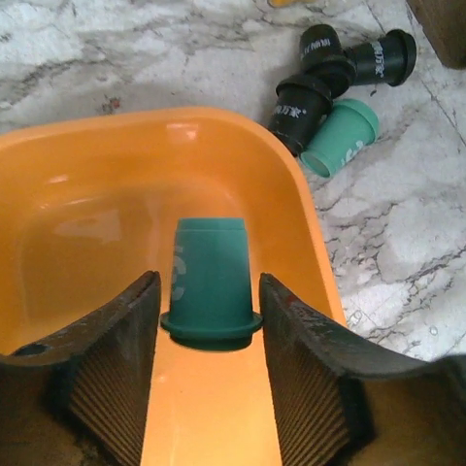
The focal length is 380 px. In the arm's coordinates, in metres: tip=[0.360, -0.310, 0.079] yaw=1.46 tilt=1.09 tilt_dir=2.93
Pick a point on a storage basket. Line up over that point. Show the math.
Storage basket: at (10, 214)
Where the gripper would land: (197, 280)
Error right in the image ≈ -0.088 m
Error up in the image ≈ 0.035 m
Image right, in the arm's axes = (cos(yaw), sin(yaw)) = (cos(1.46), sin(1.46)) = (0.111, 0.994)
Image up, in the arm's axes = (-sin(yaw), cos(yaw)) = (-0.994, 0.111)
Move = error right × image right + error up × image up = -0.088 × (0.111, 0.994) + 0.035 × (-0.994, 0.111) = (-0.045, -0.084) m
Goal = tip + move = (0.360, -0.310) + (-0.045, -0.084) = (0.315, -0.394) m
Length of the move = √((-0.045)² + (-0.084)²) = 0.095 m
Already lined up (within 0.02 m)? 0.095 ≥ 0.02, so no
